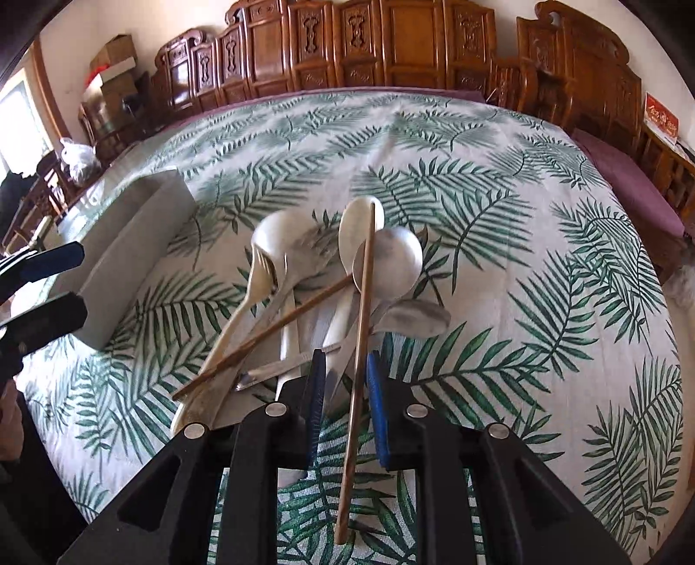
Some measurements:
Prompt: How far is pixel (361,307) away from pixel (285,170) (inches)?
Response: 8.4 in

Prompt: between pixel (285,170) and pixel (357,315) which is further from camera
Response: Pixel (285,170)

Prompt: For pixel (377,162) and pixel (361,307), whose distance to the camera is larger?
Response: Pixel (377,162)

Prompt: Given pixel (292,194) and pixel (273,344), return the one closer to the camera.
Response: Pixel (273,344)

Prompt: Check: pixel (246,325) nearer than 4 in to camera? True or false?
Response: False

